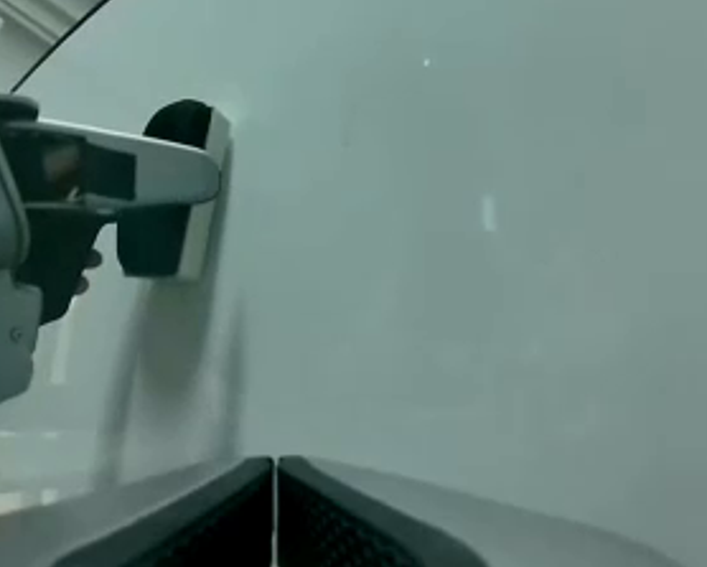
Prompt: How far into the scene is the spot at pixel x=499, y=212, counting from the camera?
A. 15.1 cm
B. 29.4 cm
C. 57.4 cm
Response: A. 15.1 cm

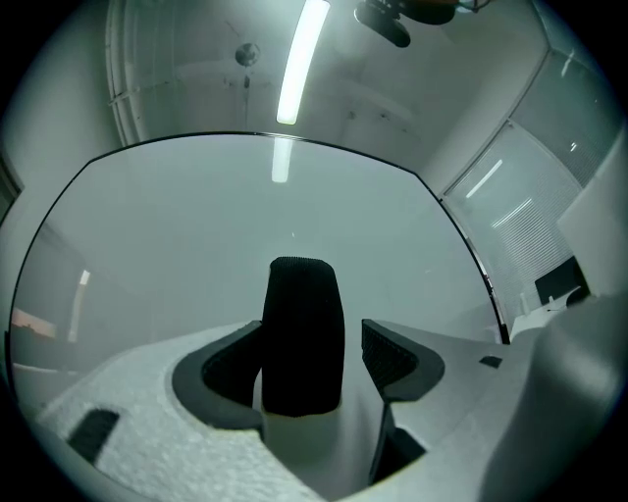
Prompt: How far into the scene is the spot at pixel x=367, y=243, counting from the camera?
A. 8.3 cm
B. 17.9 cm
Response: B. 17.9 cm

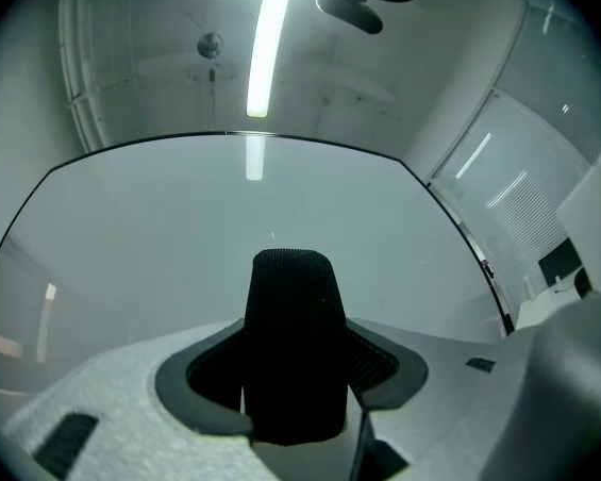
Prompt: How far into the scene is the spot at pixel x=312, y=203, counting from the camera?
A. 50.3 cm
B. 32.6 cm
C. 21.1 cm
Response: C. 21.1 cm

